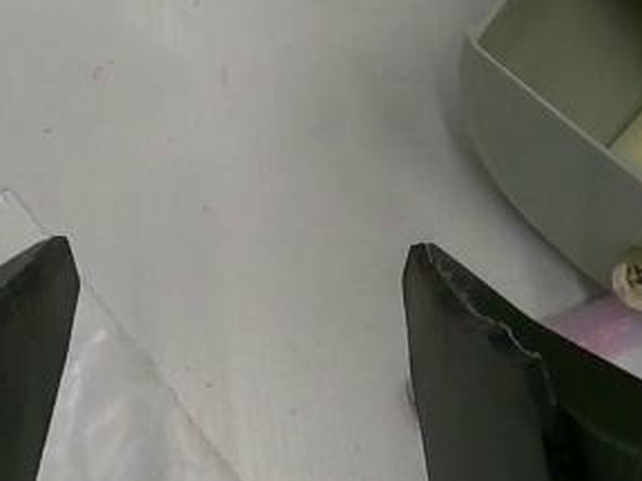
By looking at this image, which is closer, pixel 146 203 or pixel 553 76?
pixel 146 203

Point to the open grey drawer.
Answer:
(565, 101)

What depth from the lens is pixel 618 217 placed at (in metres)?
0.323

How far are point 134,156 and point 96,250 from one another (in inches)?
1.66

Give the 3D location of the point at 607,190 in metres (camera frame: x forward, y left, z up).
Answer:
(0.315, -0.101, 0.018)

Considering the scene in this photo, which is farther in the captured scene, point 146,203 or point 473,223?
point 473,223

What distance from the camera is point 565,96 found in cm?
37.9

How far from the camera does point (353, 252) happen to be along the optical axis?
1.199 ft

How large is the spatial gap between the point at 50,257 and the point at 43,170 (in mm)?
216

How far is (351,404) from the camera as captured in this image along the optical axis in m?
0.347

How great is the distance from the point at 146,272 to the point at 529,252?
16.6 cm

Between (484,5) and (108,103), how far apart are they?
189 millimetres

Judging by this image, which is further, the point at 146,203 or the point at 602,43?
the point at 602,43

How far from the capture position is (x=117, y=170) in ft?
1.144

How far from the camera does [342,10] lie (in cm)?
39.9

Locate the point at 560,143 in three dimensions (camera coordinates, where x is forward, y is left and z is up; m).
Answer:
(0.311, -0.084, 0.035)

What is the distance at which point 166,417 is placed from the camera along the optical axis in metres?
0.324

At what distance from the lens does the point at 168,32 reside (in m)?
0.373
